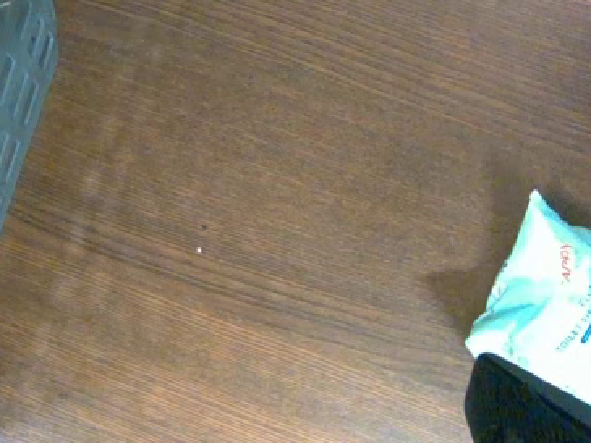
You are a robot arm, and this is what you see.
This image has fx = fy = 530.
Question: How far into the scene is point (106, 133), counting from the camera?
Answer: 34.8cm

Question: For this image, determine the depth of point (102, 353).
Answer: 33.8cm

Question: Tell me the distance from the viewpoint to point (454, 244).
Answer: 36.7cm

